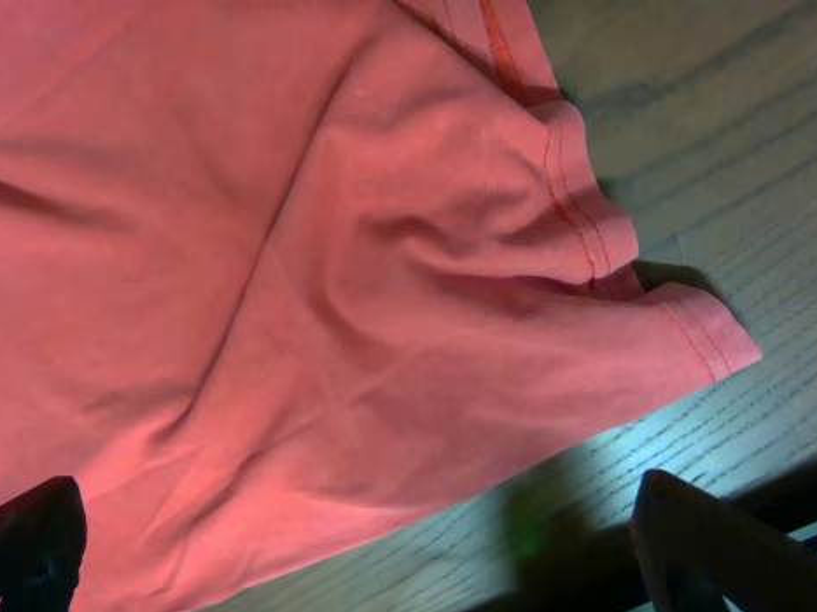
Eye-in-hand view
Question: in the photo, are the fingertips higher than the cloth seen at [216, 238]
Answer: No.

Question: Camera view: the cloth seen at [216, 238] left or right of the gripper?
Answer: I'd say left.

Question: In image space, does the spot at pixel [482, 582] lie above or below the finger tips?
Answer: In the shot, the spot at pixel [482, 582] is below the finger tips.

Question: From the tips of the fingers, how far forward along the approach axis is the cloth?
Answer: Roughly 18.7 centimeters ahead of the tips.

